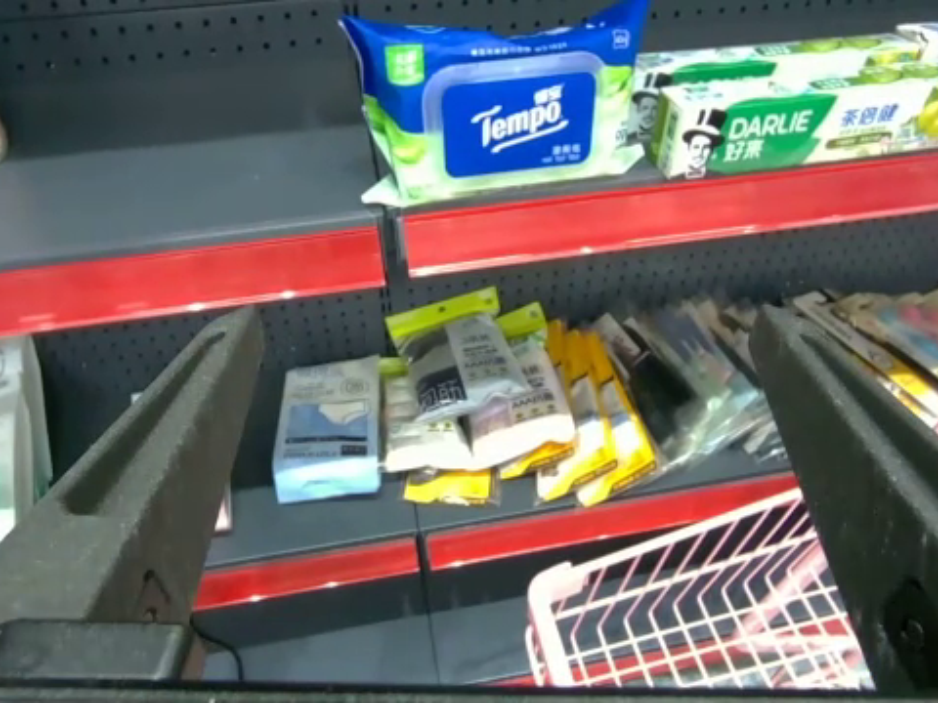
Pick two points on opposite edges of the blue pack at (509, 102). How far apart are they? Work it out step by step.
Real size ≈ 16.6 cm
Endpoints: (365, 111), (629, 95)
Size in pixels = √((629 - 365)² + (111 - 95)²) = 264 px
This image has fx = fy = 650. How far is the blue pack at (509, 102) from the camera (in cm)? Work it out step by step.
Depth = focal length · real size / size in pixels = 650 · 16.6 / 264 = 40.9 cm
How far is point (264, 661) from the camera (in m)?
0.991
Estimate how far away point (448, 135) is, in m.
0.389
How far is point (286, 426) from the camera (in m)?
0.766
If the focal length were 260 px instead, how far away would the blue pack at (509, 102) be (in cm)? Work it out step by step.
Depth = focal length · real size / size in pixels = 260 · 16.6 / 264 = 16.3 cm
